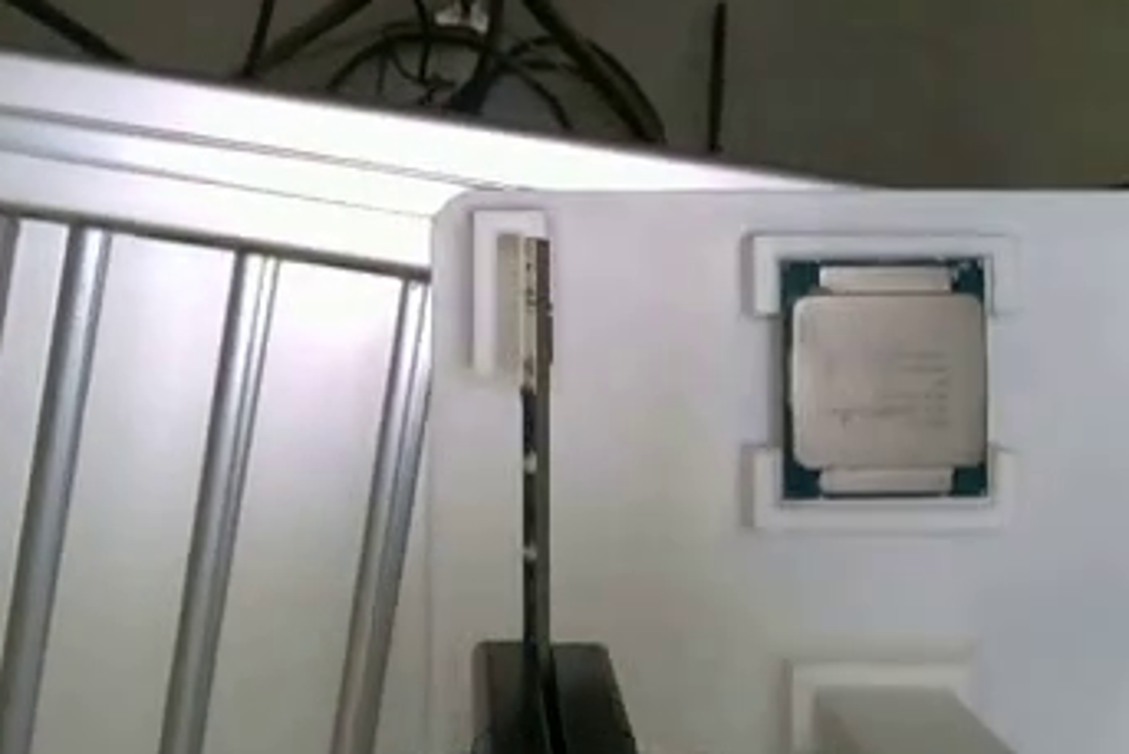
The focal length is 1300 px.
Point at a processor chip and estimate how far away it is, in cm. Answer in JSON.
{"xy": [887, 334], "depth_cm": 28.0}
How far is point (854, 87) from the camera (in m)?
1.160
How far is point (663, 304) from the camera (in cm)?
29.4
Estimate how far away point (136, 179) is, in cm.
30.3
